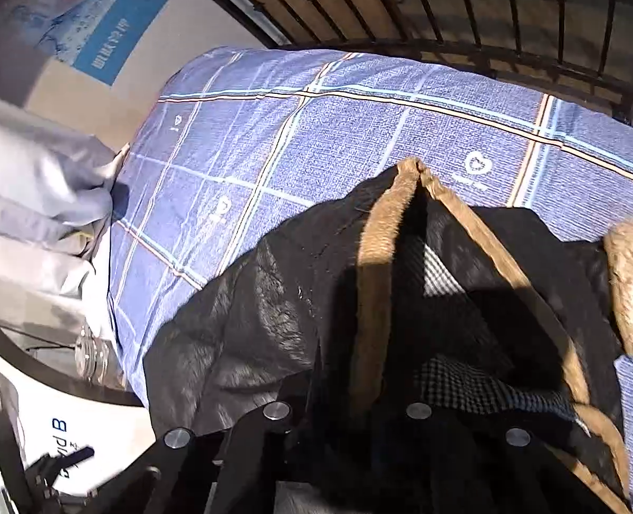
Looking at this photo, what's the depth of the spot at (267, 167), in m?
0.457 meters.

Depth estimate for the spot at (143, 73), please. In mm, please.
827 millimeters.

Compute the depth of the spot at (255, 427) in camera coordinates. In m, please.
0.073 meters.

